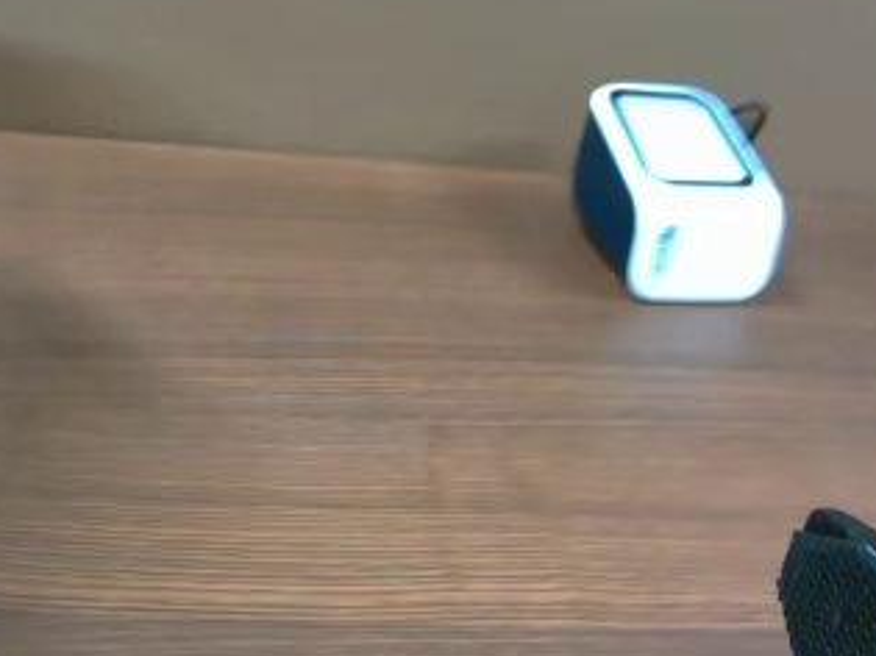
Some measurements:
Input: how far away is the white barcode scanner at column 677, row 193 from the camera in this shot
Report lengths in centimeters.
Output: 48.6 centimeters.
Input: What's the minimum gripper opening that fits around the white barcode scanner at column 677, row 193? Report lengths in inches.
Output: 4.5 inches.
